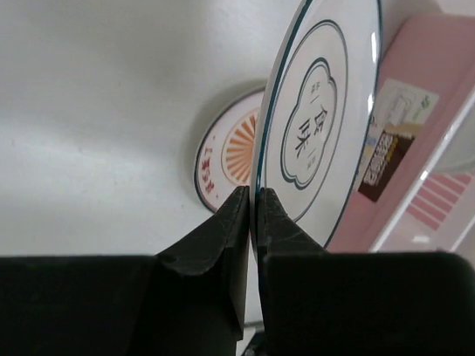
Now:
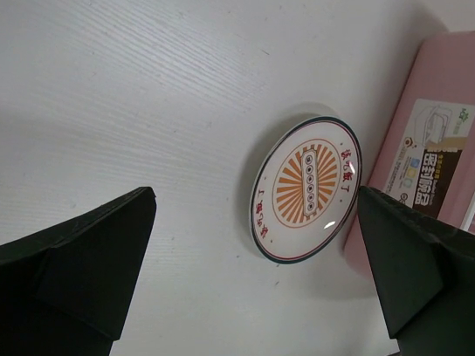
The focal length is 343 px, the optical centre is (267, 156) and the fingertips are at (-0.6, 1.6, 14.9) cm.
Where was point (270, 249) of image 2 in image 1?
[214, 204]
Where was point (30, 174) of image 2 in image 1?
out of view
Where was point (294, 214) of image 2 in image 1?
[244, 173]
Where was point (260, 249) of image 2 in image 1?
[202, 202]
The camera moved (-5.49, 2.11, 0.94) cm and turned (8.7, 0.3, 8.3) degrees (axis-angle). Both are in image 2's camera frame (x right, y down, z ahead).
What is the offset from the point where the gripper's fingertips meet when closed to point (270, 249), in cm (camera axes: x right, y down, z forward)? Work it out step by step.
In image 1: (214, 204)
Lens distortion: small
With the camera's turn undone = (214, 204) rotated by (-8.7, -0.3, -8.3) degrees = (222, 266)
Disparity in x = 222 - 270 = -48 px
Pixels from centre = 222 - 267 = -45 px
Depth = (focal length * move right - pixels from centre * move ahead) / disparity = (343 * (-5.49) - (-45) * 0.94) / (-48) = (-1883.07 - (-42.3)) / (-48) = -1840.77 / (-48) = 38.3 cm
Right of the camera = (x - centre x) * depth / focal length = (270 - 267) * 38.3 / 343 = 0.3 cm
Down from the camera = (y - centre y) * depth / focal length = (249 - 156) * 38.3 / 343 = 10.4 cm
From the fingertips = (right, down, depth) - fingertips = (0.3, 10.4, 38.3) - (-0.6, 1.6, 14.9) = (0.9, 8.8, 23.4) cm
Would closing now pinch that exact spot? no
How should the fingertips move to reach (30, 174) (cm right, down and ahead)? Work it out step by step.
In image 1: out of view, so can't triangulate
Depth by eye ~ 22.8 cm
Right of the camera = (x - centre x) * depth / focal length = (30 - 267) * 22.8 / 343 = -15.8 cm
Down from the camera = (y - centre y) * depth / focal length = (174 - 156) * 22.8 / 343 = 1.2 cm
From the fingertips = (right, down, depth) - fingertips = (-15.8, 1.2, 22.8) - (-0.6, 1.6, 14.9) = (-15.2, -0.4, 7.9) cm
Would closing now pinch that exact spot? no
